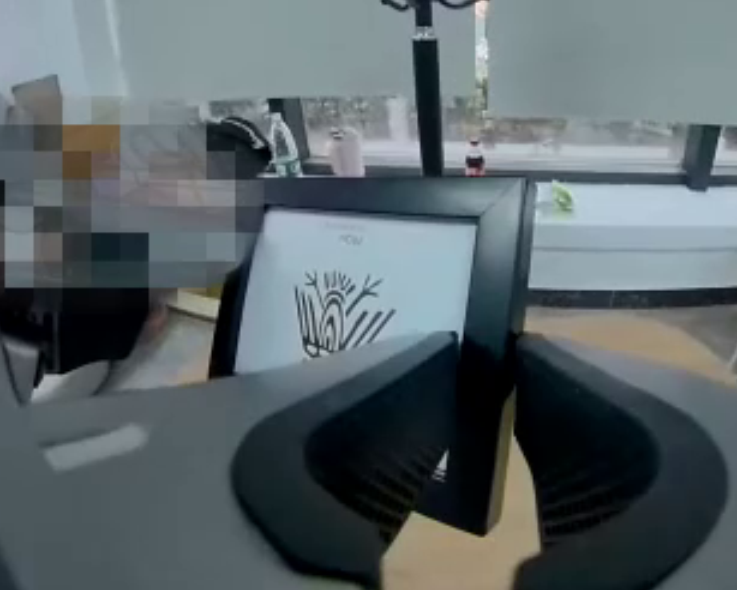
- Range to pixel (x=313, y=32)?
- 108.7 centimetres
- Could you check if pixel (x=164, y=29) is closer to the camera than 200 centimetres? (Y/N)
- Y
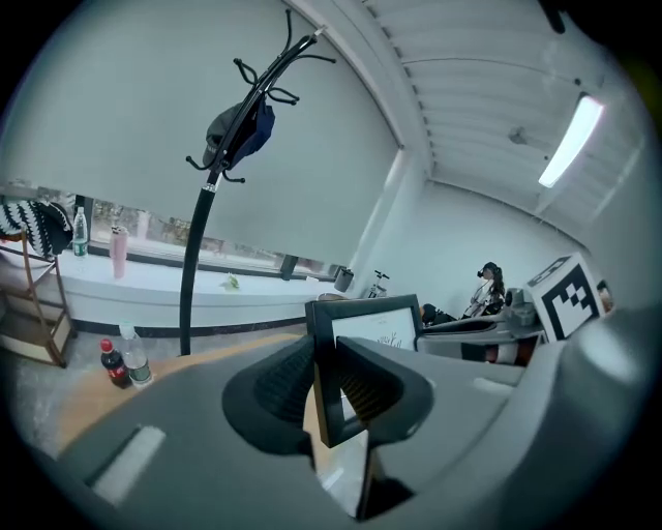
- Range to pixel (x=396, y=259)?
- 278.1 centimetres
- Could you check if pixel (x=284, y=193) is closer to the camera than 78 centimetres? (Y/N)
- N
